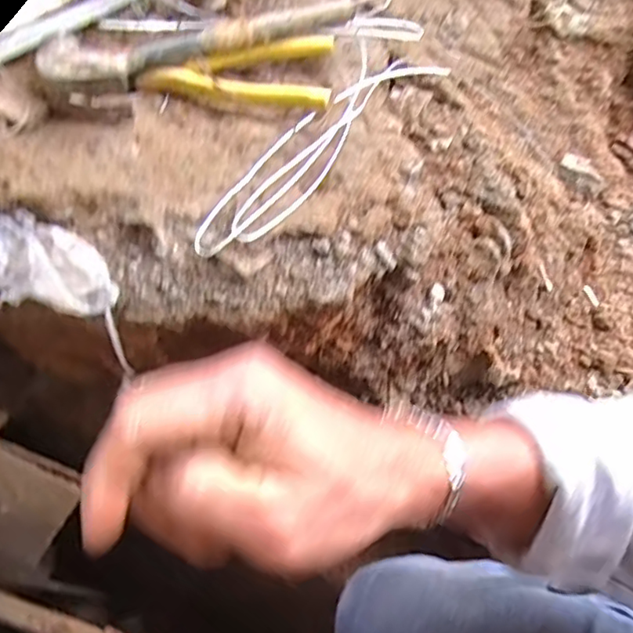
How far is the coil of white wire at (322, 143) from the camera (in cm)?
45.4
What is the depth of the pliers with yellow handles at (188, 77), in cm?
45.0
